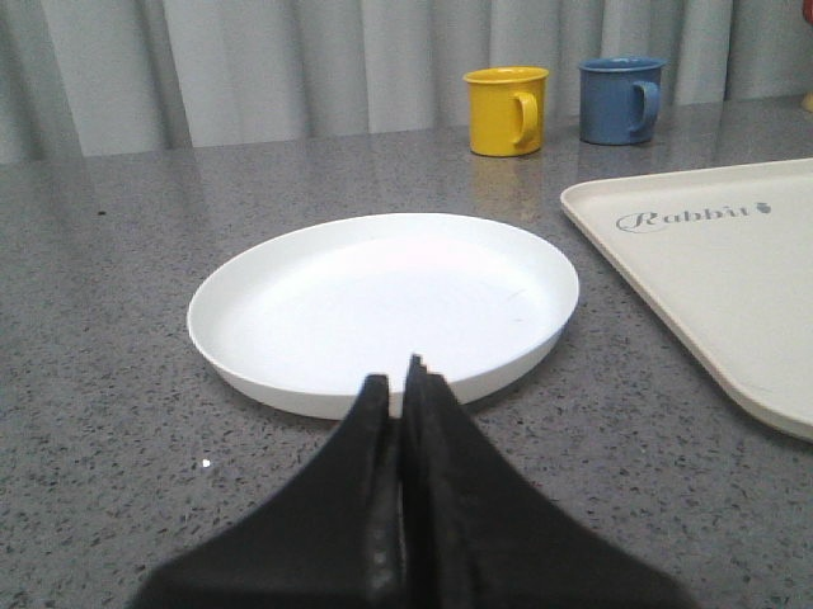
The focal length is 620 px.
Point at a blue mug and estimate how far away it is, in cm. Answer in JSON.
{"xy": [619, 85], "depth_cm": 54.9}
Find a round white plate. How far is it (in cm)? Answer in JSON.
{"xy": [328, 305], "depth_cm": 32.8}
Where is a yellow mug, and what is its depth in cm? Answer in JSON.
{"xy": [506, 95], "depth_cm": 54.2}
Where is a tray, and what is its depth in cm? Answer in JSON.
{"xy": [713, 244], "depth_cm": 35.2}
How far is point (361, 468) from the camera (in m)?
0.083
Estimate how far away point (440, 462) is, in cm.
8.5
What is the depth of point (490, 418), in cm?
23.4
